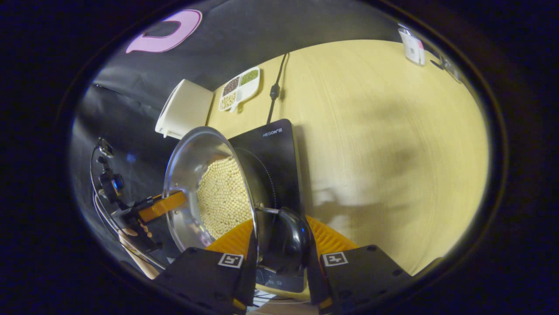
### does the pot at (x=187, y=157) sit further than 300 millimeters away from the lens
No.

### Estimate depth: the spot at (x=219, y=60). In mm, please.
It's about 321 millimeters away.

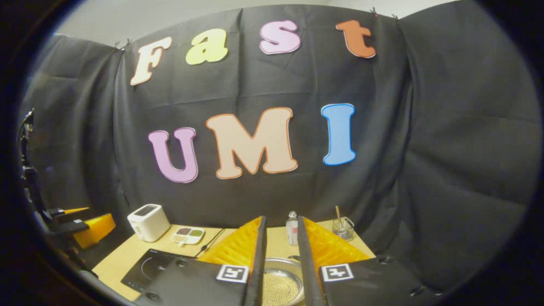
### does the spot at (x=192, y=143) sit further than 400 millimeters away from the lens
Yes.

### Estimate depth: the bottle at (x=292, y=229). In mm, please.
It's about 666 millimeters away.

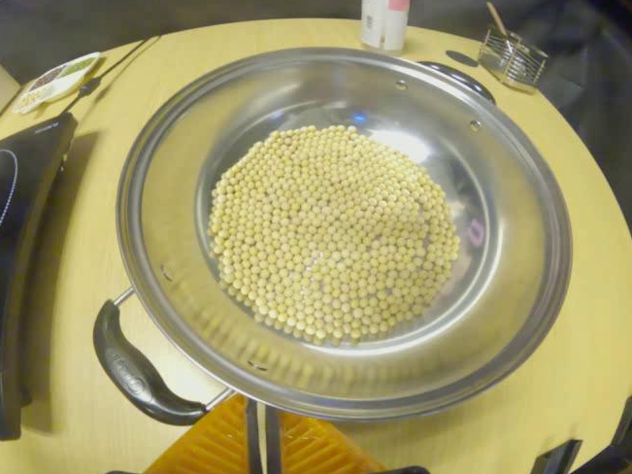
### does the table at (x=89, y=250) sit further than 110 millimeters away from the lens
Yes.

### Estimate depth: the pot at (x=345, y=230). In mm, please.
It's about 208 millimeters away.

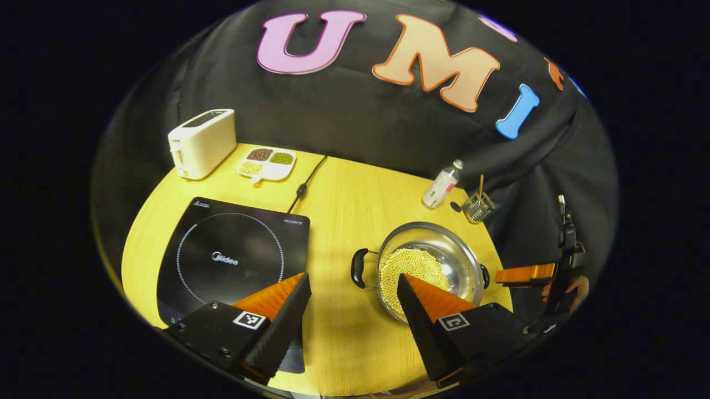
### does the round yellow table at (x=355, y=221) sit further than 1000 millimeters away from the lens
No.

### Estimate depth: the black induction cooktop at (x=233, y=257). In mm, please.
It's about 216 millimeters away.

